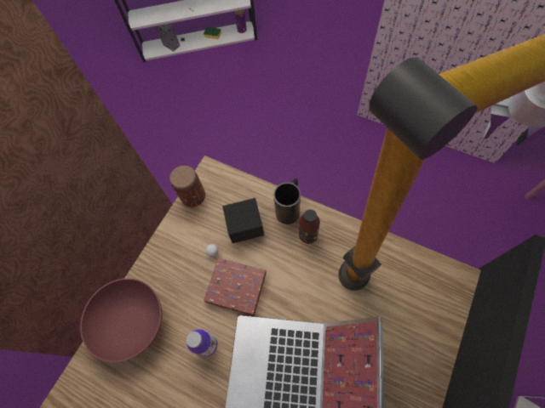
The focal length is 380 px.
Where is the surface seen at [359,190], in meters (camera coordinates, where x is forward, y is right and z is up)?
(1.948, 0.447, 0.068)

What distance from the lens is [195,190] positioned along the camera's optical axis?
3.199 feet

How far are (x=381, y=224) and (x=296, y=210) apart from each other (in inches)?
17.11

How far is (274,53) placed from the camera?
7.801 feet

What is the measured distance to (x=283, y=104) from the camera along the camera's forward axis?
7.238 ft

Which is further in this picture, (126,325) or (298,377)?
(126,325)

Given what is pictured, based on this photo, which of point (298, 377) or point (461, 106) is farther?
point (298, 377)

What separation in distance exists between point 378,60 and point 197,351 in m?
1.51

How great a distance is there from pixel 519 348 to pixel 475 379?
0.12 metres

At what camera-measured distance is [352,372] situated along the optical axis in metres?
0.75

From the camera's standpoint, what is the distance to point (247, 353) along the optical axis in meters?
0.87

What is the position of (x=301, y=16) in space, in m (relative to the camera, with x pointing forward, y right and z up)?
(2.503, 0.193, 1.235)

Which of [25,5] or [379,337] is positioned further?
[25,5]

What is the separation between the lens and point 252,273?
3.058 ft

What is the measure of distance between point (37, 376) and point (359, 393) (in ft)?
5.10

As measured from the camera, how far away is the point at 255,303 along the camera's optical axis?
0.90 meters

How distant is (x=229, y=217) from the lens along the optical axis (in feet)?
3.13
